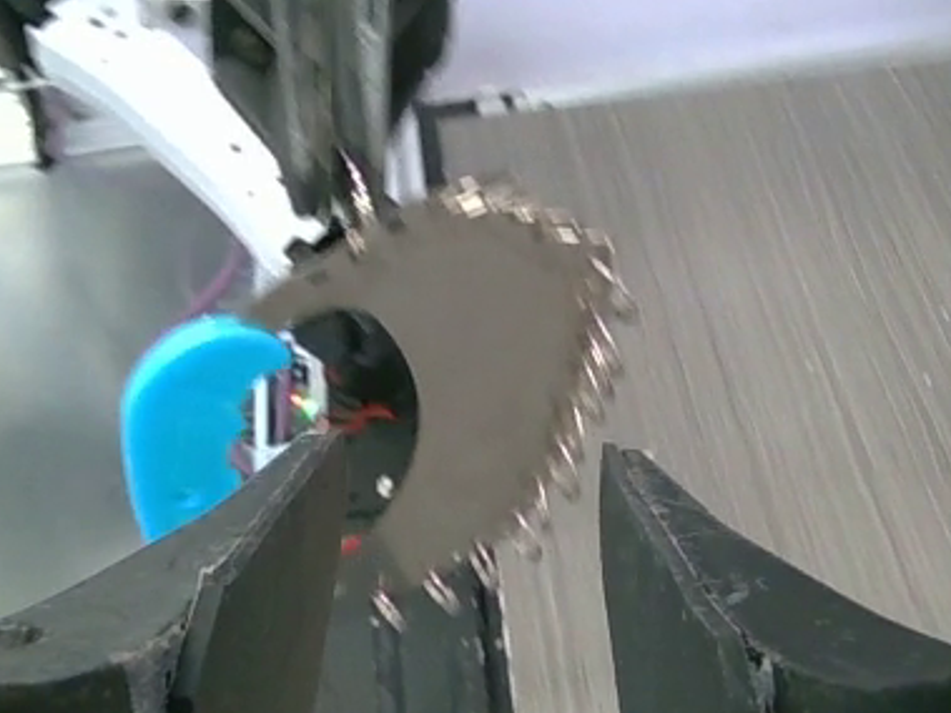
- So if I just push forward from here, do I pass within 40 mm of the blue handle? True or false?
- False.
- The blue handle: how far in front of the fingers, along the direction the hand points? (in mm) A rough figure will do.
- 42 mm ahead.
